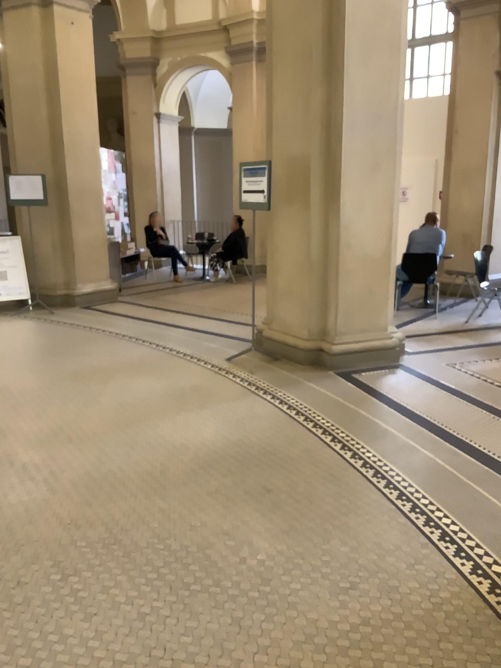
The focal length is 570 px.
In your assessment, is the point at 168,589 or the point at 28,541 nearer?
the point at 168,589

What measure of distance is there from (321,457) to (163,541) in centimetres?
118

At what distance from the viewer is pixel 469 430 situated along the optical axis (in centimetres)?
375

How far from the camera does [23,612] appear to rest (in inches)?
85.5

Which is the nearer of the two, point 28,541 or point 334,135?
point 28,541

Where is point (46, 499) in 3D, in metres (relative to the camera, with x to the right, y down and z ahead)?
(-1.06, 0.86, 2.95)

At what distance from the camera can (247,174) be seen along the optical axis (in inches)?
193

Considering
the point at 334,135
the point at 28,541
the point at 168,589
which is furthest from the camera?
the point at 334,135

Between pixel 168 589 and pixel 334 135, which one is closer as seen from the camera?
pixel 168 589

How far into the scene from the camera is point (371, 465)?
3.30 m

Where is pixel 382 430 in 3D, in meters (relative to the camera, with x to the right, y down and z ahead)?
(0.87, 0.64, 3.77)

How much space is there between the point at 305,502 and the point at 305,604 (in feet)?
2.45

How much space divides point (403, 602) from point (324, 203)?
3.52 m

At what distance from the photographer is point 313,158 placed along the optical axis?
16.3 feet

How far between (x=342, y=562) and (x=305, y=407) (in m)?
1.83

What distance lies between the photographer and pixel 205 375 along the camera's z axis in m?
4.89

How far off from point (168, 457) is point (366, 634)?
1.68 m

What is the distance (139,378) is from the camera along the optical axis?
190 inches

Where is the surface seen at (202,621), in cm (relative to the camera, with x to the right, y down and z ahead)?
(-18, 107, 212)

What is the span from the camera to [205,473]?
3225 millimetres

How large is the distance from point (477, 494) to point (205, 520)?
1421 mm

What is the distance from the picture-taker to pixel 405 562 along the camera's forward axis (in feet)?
7.97

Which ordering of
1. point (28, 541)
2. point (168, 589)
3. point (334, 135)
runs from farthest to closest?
point (334, 135)
point (28, 541)
point (168, 589)
